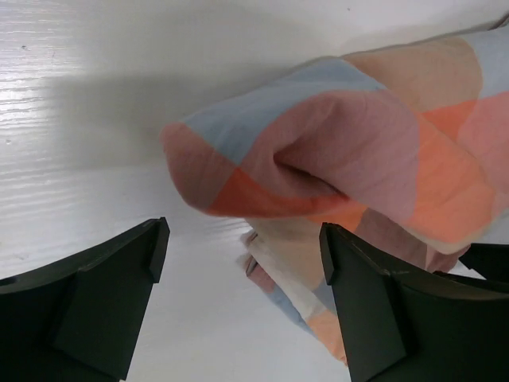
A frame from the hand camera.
### fingertips to the cloth seen at (382, 143) under 3.7 centimeters? (yes/no)
No

